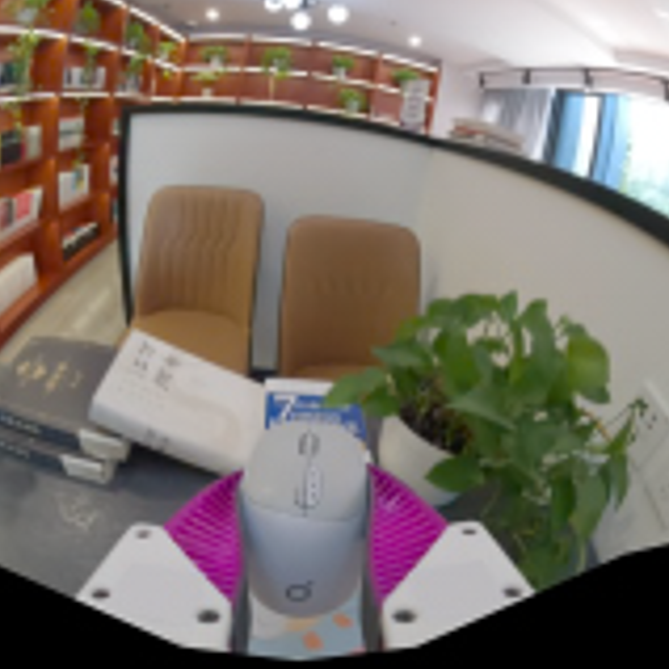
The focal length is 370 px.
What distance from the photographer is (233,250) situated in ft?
3.84

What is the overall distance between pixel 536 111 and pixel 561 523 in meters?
3.92

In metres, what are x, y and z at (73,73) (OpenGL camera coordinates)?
(-1.761, 1.835, -1.533)

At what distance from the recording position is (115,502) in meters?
0.33

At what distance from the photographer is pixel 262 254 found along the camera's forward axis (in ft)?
4.38

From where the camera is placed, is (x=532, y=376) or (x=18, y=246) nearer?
(x=532, y=376)

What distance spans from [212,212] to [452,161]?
796mm

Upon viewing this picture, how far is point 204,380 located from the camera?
44.6 cm

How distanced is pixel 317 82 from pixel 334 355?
13.281 ft

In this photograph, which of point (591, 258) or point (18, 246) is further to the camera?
point (18, 246)

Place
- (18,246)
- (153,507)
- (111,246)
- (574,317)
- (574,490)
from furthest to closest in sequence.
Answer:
(111,246) → (18,246) → (574,317) → (153,507) → (574,490)

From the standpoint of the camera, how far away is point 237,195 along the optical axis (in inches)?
43.60

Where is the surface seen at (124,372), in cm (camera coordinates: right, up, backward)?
(-24.0, -4.5, -37.3)

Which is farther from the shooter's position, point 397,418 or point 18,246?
point 18,246

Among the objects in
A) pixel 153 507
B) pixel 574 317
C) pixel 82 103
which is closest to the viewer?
pixel 153 507

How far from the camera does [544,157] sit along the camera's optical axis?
2.80 metres

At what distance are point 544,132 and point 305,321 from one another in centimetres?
332.9

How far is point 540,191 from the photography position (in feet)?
2.08

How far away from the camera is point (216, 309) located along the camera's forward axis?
1.23m

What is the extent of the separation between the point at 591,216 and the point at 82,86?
3016 mm

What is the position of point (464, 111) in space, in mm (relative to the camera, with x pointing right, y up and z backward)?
(1694, 2736, -3748)

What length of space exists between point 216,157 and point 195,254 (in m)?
0.36

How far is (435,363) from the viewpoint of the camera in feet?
1.05
